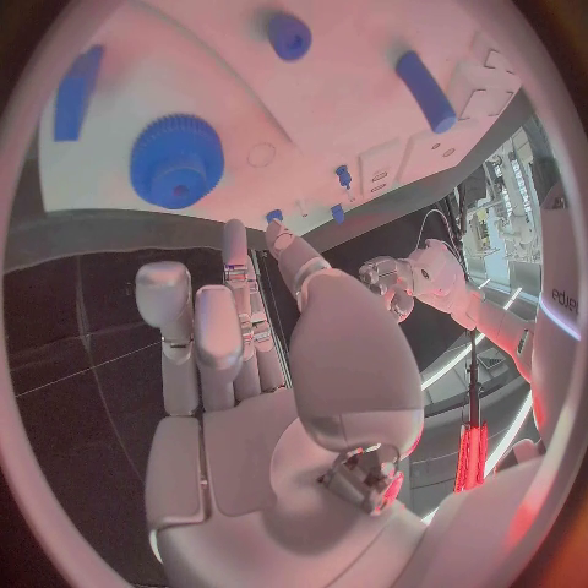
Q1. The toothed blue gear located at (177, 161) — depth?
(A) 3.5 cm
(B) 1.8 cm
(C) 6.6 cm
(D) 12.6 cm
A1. C

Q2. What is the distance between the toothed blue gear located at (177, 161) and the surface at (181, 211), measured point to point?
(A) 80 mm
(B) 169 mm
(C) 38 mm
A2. A

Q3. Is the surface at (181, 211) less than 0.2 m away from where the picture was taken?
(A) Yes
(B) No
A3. A

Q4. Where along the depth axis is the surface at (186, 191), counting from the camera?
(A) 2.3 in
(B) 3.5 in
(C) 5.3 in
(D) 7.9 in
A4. B

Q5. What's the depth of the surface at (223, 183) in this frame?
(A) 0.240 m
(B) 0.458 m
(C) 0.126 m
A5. C

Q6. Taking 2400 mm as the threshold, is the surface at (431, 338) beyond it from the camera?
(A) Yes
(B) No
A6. B

